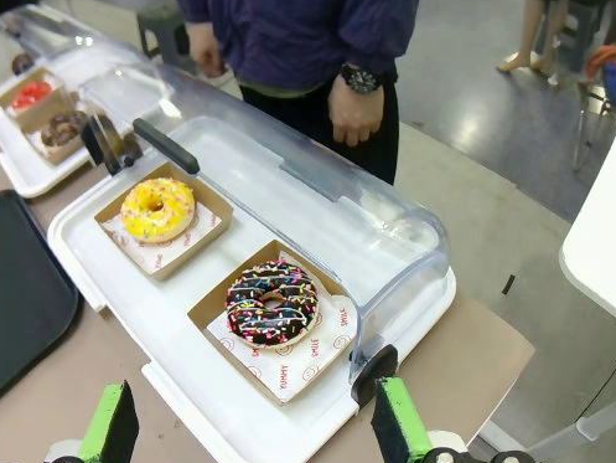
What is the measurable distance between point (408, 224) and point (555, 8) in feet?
7.003

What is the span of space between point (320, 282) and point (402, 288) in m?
0.162

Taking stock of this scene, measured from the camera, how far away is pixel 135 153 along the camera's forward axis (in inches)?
23.34

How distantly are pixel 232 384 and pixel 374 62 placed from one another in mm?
487

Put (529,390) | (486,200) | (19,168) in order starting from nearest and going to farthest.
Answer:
1. (19,168)
2. (529,390)
3. (486,200)

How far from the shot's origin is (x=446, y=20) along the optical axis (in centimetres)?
256.2

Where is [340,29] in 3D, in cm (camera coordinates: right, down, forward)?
(5.0, -29.9, 61.9)

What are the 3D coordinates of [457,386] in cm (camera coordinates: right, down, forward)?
(15.1, 15.2, 41.2)

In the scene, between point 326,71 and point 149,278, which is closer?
point 149,278

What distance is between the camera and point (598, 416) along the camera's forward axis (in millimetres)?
703

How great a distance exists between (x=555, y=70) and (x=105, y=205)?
244.5 cm

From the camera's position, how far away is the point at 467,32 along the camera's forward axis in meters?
2.452

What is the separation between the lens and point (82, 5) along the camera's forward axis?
322.6 centimetres

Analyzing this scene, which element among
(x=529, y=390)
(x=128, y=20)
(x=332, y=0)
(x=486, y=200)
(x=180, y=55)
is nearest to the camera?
(x=332, y=0)

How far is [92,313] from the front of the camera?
19.18 inches

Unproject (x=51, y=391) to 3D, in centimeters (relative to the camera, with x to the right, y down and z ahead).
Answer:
(-28.8, 17.9, 42.6)

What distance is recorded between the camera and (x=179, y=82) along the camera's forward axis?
1.542 ft

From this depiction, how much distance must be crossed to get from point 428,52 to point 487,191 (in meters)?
1.042

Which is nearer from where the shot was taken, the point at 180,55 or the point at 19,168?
the point at 19,168

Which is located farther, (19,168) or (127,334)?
(19,168)

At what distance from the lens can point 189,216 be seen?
533 mm

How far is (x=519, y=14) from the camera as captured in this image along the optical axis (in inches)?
102.37

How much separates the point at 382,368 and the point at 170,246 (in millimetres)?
299
